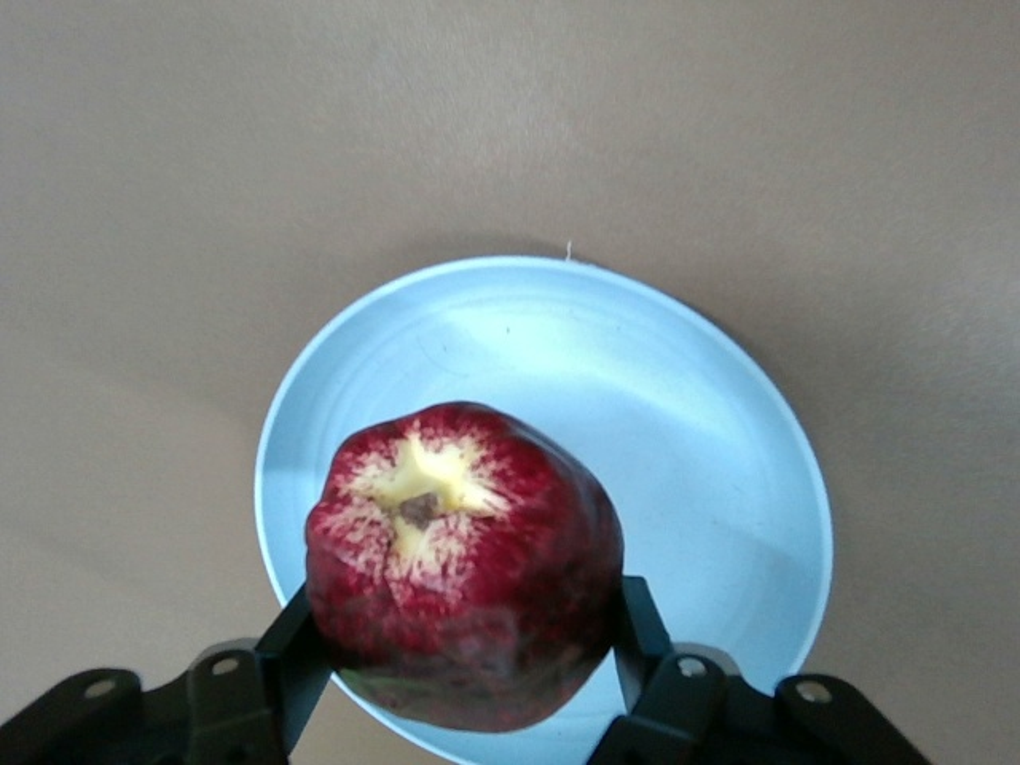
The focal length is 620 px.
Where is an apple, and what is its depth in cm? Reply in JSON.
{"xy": [466, 566], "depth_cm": 10.8}
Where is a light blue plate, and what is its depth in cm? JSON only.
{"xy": [568, 346], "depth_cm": 20.0}
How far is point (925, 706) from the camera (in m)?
0.222
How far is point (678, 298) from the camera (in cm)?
19.9
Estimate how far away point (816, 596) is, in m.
0.195
